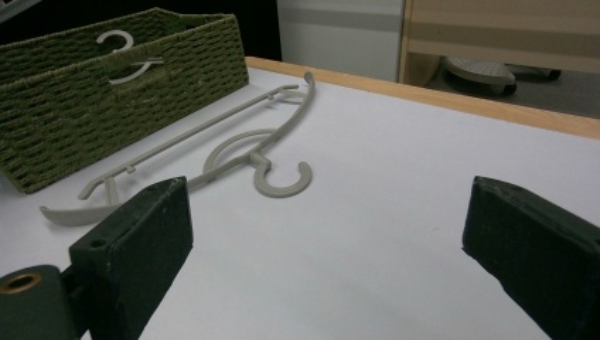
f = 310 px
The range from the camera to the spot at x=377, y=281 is 23.9 cm.
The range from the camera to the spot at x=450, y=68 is 177.7 cm.
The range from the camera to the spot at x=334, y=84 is 57.0 cm.
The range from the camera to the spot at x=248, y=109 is 49.3 cm.
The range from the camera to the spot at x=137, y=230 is 6.8 cm.
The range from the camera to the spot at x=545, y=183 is 30.1 cm.
